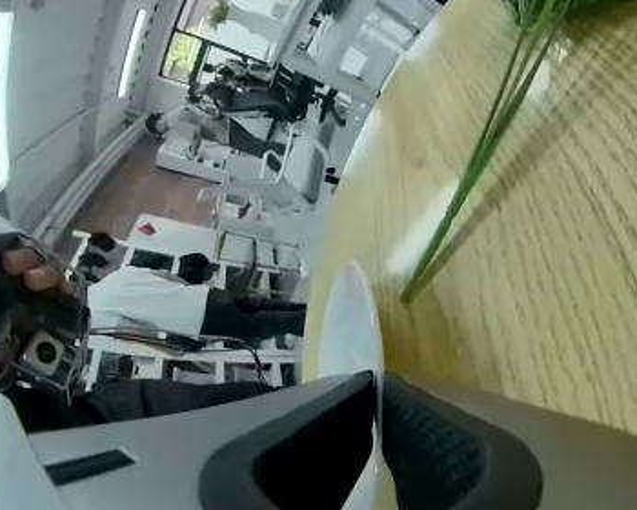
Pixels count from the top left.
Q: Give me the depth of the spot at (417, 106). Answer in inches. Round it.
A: Approx. 7 in
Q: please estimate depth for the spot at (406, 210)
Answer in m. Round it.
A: Approx. 0.17 m
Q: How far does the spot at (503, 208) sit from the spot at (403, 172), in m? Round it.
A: Approx. 0.09 m
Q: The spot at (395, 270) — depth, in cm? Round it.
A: Approx. 17 cm
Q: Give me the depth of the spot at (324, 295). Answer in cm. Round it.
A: Approx. 26 cm
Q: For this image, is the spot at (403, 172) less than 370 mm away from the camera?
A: Yes
